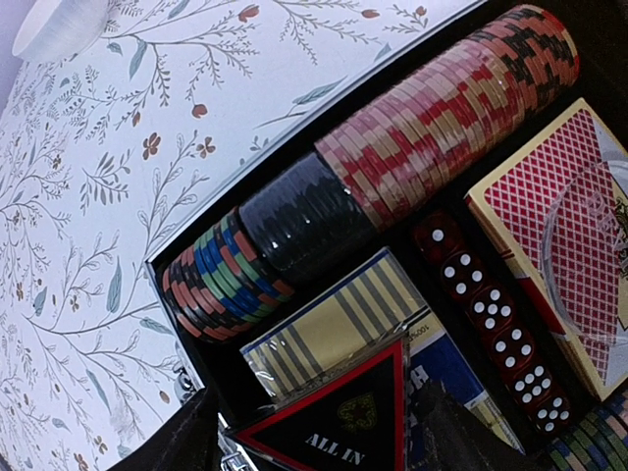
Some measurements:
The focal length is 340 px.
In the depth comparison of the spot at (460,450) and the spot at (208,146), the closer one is the spot at (460,450).
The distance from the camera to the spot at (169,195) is 17 cm.
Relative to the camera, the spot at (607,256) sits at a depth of 8 cm.
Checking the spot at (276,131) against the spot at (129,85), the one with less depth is the spot at (276,131).
